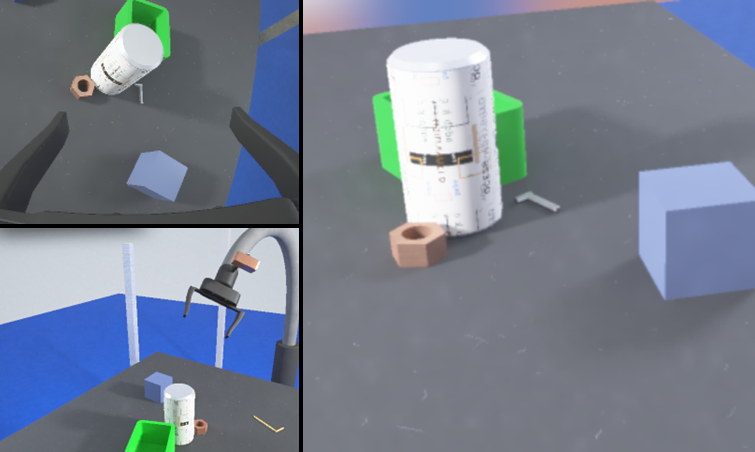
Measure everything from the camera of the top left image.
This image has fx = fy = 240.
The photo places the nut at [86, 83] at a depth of 367 mm.
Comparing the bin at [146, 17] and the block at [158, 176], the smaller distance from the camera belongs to the block.
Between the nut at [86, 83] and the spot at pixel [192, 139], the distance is 223 mm.
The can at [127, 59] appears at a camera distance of 282 mm.
